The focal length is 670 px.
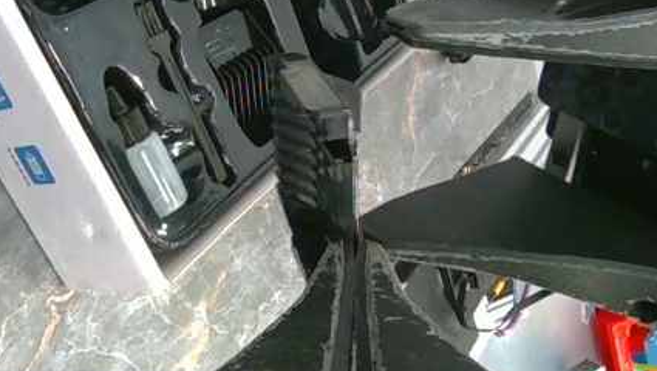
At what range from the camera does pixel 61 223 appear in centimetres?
25.6

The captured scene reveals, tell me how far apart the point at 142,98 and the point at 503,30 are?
0.160m

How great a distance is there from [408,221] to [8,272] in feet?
0.566

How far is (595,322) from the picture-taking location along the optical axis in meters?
0.887

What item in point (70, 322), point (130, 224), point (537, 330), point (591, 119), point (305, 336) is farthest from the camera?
point (537, 330)

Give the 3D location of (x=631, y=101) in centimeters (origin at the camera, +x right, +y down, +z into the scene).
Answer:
(8.8, -2.4, 18.8)

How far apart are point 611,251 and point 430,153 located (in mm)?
392

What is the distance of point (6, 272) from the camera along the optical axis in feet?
0.876

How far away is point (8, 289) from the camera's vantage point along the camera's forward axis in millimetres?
267

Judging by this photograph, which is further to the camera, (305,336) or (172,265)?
(172,265)

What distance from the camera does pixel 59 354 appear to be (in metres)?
0.283

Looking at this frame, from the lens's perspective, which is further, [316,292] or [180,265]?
[180,265]

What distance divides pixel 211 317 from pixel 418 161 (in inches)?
9.86

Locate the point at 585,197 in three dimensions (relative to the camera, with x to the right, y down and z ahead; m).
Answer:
(0.077, 0.003, 0.198)

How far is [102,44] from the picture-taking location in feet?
0.799

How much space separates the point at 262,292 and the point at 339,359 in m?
0.307

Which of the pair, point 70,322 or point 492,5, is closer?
point 492,5

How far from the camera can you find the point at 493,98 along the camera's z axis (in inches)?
27.14

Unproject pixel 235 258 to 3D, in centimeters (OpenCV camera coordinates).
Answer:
(-5.0, 4.0, 36.9)

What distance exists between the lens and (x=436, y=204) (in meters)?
0.186

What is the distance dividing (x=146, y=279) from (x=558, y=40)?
0.553 ft

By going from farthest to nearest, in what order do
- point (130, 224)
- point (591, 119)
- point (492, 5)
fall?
point (130, 224) > point (591, 119) > point (492, 5)

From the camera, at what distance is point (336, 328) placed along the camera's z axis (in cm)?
9.2
